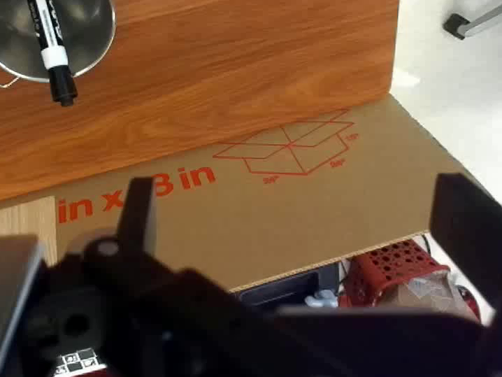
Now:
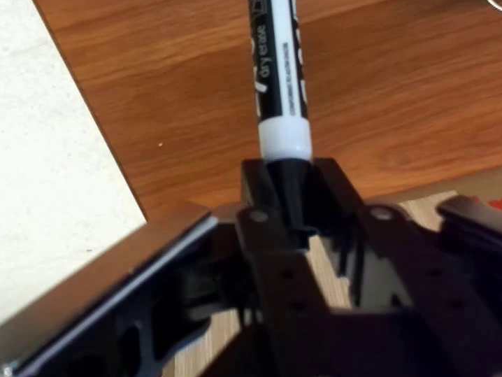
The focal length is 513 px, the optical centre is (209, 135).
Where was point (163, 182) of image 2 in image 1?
out of view
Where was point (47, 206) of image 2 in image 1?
out of view
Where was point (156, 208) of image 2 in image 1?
out of view
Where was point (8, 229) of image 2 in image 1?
out of view
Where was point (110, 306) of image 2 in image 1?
on the gripper
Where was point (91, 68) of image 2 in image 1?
out of view
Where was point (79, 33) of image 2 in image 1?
out of view
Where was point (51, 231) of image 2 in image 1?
out of view
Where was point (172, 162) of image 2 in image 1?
out of view
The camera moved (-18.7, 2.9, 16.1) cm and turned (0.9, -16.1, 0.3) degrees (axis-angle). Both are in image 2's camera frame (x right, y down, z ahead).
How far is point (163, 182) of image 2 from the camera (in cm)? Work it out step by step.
In image 1: out of view, so can't triangulate
Depth ≈ 37.8 cm
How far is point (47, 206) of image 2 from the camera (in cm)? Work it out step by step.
In image 1: out of view, so can't triangulate
Depth ≈ 134.3 cm
